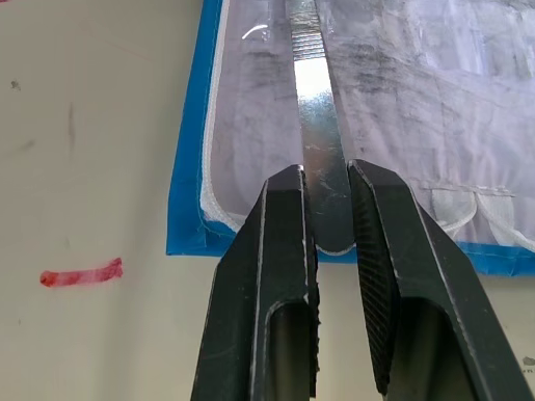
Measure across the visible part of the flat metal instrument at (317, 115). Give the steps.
True span: about 1.1 cm
Endpoints: (300, 118), (336, 113)
Span in the image = sqrt((336 - 300)^2 + (118 - 113)^2) = 36 px
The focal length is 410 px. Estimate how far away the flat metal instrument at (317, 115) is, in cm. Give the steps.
Distance from the camera = focal length * true span / span in the image = 410 * 1.1 / 36 = 12.5 cm
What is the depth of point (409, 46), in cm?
15.5
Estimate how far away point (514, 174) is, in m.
0.145
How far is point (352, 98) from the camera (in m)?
0.140
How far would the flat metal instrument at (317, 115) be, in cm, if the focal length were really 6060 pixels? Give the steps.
Distance from the camera = focal length * true span / span in the image = 6060 * 1.1 / 36 = 185.2 cm
